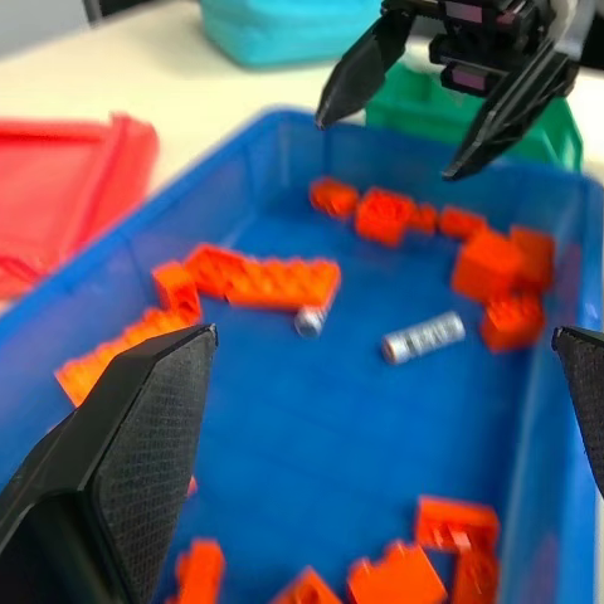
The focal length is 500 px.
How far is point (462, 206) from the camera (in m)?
0.349
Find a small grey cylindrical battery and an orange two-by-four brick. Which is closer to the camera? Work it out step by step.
Small grey cylindrical battery: pixel (308, 321), depth ≈ 26.8 cm
Orange two-by-four brick: pixel (404, 578), depth ≈ 17.5 cm
Depths: 17.5 < 26.8
Closer: orange two-by-four brick
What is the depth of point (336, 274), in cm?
28.7
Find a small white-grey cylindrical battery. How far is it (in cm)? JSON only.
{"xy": [434, 334], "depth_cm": 26.6}
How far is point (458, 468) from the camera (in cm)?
22.2
